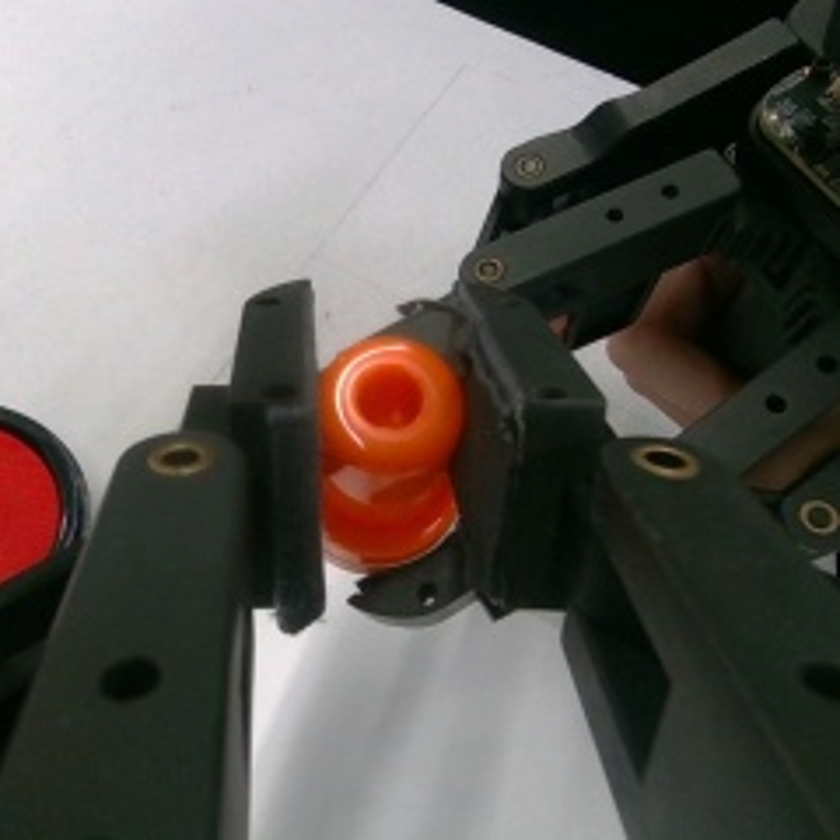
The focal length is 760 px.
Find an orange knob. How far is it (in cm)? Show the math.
Pixel: (386, 383)
Opposite edges: (390, 337), (390, 565)
Size in the image = 565 − 337 = 228 px
Real size ≈ 3.1 cm
Depth = focal length × real size ÷ size in the image = 760 × 3.1 ÷ 228 = 10.3 cm
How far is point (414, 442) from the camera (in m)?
0.099
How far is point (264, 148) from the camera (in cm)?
30.7
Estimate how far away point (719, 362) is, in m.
0.166
